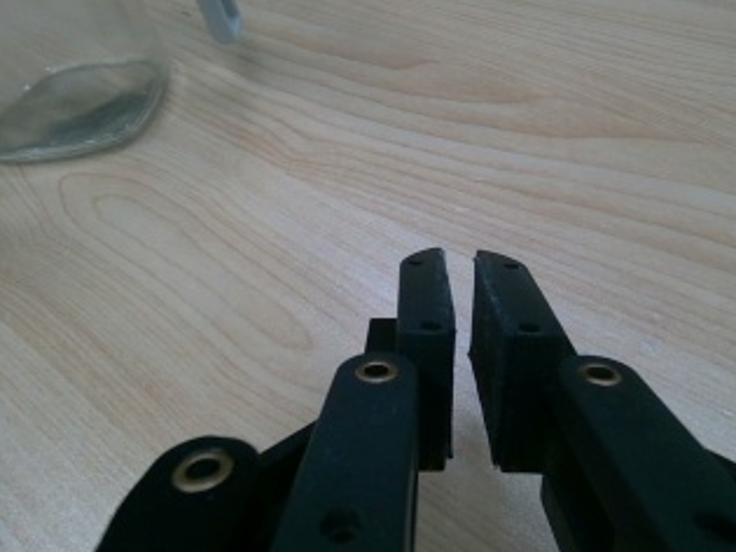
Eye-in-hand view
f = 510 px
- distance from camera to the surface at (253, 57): 24.4 centimetres.
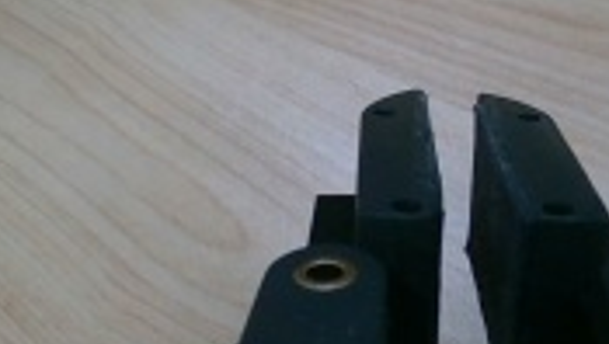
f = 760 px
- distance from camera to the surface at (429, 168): 8.6 centimetres.
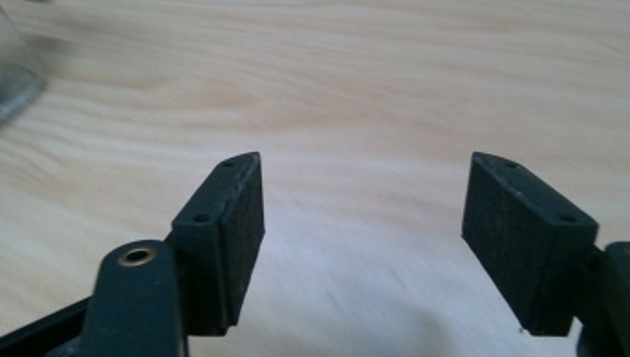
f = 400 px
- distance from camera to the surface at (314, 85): 21.2 centimetres.
